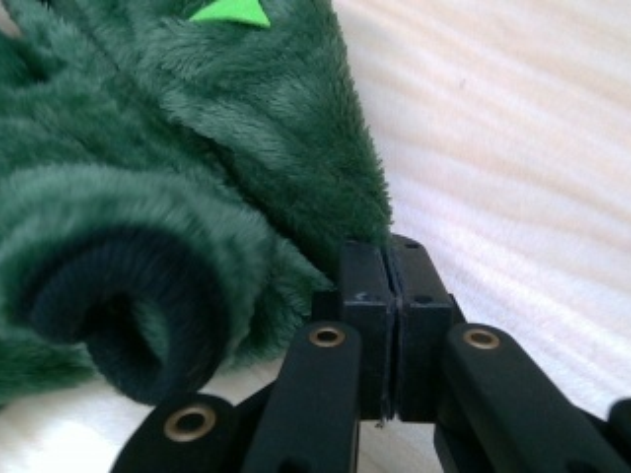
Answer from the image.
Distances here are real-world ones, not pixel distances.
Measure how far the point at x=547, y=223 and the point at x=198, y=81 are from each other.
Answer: 11 cm.
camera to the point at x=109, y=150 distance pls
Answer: 10 cm.
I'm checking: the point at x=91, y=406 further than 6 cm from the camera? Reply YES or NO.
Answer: YES.
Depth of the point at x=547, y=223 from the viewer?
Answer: 13 cm.
